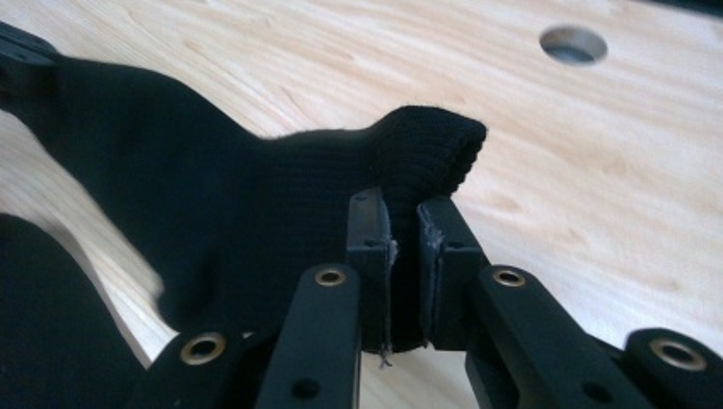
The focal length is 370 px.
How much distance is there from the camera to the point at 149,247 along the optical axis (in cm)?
20.3

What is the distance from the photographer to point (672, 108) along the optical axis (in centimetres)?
24.9

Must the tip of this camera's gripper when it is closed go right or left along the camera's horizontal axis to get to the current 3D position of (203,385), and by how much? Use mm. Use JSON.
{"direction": "left", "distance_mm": 30}

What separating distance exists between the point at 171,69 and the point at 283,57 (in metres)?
0.10

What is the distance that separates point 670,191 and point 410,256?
0.689 ft

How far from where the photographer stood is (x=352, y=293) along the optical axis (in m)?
0.07

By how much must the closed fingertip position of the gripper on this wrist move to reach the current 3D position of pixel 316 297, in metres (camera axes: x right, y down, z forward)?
(-0.017, 0.010, -0.046)

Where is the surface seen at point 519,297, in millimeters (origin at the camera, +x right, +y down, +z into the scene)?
(27, 16, 64)

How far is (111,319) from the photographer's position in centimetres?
19.5

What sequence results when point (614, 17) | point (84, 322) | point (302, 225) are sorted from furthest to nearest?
point (614, 17), point (84, 322), point (302, 225)

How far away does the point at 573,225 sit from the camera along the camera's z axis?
207 mm

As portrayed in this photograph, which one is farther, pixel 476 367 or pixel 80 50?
pixel 80 50

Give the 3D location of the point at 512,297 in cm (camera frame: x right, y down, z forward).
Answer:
(2.6, 1.6, 6.4)

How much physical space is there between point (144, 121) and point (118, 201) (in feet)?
0.16

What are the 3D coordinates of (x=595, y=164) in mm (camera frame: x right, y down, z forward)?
(146, -25, 228)

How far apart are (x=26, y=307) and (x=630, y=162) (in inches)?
13.75

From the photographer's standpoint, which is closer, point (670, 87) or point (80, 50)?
point (670, 87)

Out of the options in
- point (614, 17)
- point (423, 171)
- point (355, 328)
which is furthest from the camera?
point (614, 17)

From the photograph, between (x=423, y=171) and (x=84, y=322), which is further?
(x=84, y=322)

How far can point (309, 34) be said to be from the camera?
32.0cm

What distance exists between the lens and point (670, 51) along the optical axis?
0.28 metres

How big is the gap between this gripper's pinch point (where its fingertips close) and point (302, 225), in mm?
40

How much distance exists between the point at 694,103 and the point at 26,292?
42.3cm

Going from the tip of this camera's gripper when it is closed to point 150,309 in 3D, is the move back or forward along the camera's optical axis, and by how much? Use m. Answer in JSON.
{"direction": "forward", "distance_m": 0.085}

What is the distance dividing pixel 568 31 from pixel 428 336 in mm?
318

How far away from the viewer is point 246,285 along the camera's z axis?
16.6cm

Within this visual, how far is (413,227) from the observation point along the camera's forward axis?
0.306 feet
